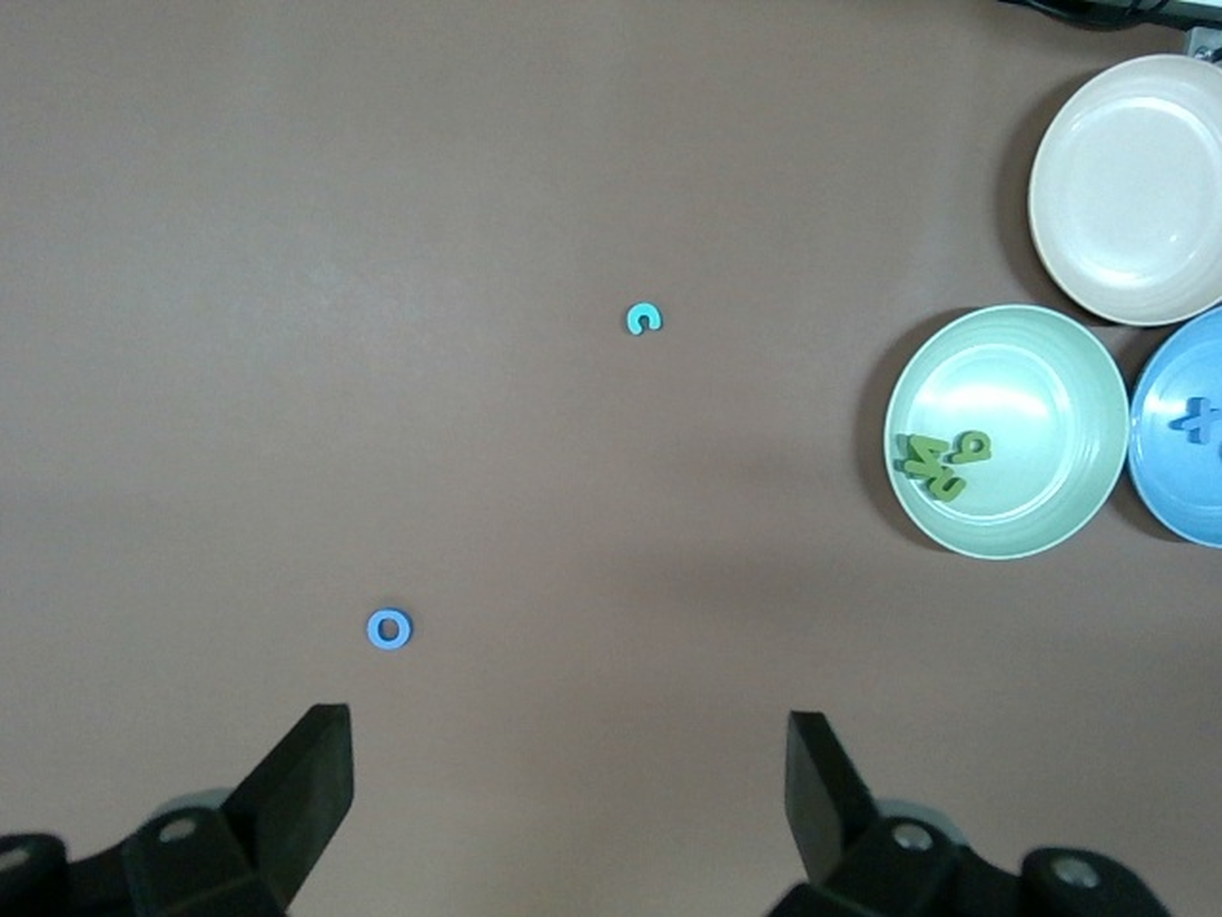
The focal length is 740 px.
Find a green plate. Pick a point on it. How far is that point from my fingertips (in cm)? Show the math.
Where the fingertips would meet: pixel (570, 746), depth ≈ 16.4 cm
Green plate: pixel (1007, 411), depth ≈ 58.9 cm
Forward = object depth - fingertip depth = 58.9 - 16.4 = 42.5 cm
Right of the fingertips ≈ 32.3 cm
Down from the fingertips ≈ -10.6 cm
Straight-line distance = sqrt(forward^2 + right^2 + down^2) = sqrt(42.5^2 + 32.3^2 + (-10.6)^2) = 54.4 cm
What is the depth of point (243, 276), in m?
0.545
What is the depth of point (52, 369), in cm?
54.3
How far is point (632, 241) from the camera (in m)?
0.560
